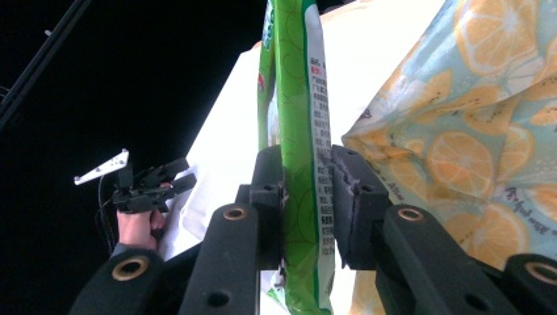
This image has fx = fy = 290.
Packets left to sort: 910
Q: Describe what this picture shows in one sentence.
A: A black gripper holds a green and white printed packet upright above a white surface, with an orange-slice patterned cloth or wrapper on the right and another hand-held gripper on the left.
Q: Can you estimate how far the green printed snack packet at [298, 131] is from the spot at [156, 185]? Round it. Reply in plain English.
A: approx 48 cm
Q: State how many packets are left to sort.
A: 910 packets
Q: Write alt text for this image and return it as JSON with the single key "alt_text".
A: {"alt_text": "Close-up of a black gripper holding a green printed packet, with citrus-patterned material to the right and a hand holding a second gripper to the left"}
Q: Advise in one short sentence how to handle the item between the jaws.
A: Grip the packet gently so that it isn't crushed or torn.
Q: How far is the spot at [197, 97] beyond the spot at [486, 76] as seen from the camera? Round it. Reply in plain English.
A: About 113 cm further away.
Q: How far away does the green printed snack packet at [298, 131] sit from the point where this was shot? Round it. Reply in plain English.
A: 9 cm or so.
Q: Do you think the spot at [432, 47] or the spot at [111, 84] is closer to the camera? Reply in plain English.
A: The spot at [432, 47] is closer.
